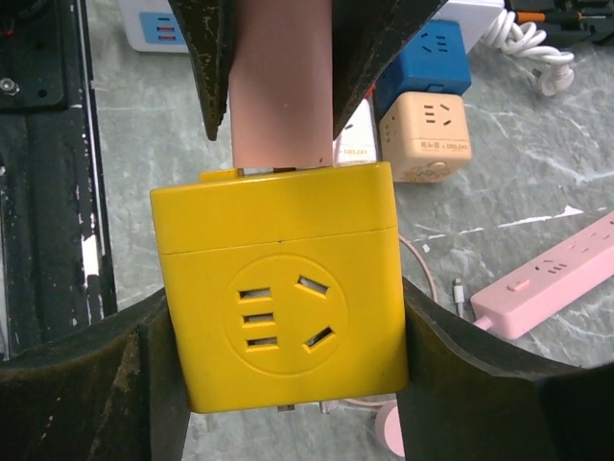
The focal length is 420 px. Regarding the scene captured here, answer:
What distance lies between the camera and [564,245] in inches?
14.77

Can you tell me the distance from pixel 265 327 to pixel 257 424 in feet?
0.799

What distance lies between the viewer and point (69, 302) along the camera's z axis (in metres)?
0.301

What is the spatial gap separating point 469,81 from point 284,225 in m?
0.290

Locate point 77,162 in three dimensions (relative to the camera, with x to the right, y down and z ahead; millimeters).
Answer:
(-176, -52, 320)

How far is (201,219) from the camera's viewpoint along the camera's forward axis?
98 mm

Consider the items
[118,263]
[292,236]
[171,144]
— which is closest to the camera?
[292,236]

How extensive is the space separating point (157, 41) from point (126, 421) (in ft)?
1.069

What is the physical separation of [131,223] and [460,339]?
29.0 centimetres

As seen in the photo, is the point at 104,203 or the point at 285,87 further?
the point at 104,203

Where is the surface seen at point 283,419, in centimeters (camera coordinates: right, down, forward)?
(-1.8, 14.3, 31.6)

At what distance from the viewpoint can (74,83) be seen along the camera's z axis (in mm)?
330

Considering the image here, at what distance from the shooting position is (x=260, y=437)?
0.310m

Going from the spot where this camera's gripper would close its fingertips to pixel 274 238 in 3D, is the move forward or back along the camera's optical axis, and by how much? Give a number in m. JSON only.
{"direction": "back", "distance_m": 0.051}

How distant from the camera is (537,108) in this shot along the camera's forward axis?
419 millimetres

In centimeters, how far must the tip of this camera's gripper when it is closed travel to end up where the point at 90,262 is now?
22.4

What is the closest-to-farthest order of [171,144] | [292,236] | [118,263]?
[292,236] < [118,263] < [171,144]

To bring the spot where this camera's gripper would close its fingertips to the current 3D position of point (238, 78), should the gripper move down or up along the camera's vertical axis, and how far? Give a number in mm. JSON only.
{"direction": "up", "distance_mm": 55}

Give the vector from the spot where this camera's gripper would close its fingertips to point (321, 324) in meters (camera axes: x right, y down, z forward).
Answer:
(0.007, 0.005, -0.047)

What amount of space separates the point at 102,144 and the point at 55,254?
9.1cm

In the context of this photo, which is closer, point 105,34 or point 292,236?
point 292,236

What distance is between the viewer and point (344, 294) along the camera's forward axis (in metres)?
0.101

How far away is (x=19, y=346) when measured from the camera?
0.288 meters

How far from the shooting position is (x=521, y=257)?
1.254 ft

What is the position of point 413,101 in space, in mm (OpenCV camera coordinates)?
(83, -101, 324)

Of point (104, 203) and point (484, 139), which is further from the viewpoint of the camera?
point (484, 139)

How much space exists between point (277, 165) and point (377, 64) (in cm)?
3.9
